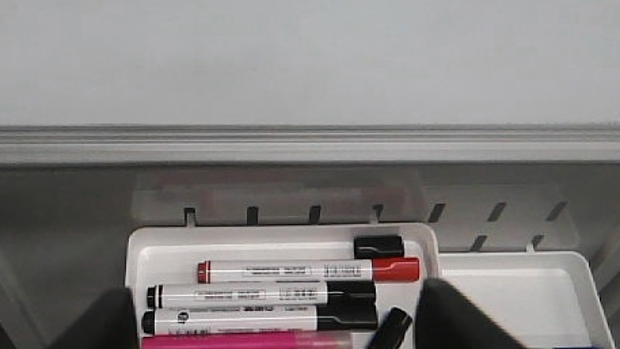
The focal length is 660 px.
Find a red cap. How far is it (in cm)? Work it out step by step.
Position in the image: (387, 268)
Edges: (374, 271), (420, 269)
Span in pixels = √((420 − 374)² + (271 − 269)²) = 46 px
Actual span ≈ 3.0 cm
Distance from the camera = focal length × actual span ÷ span in pixels = 660 × 3.0 ÷ 46 = 43.0 cm
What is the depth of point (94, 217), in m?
0.405
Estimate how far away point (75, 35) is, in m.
0.280
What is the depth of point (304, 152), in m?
0.304
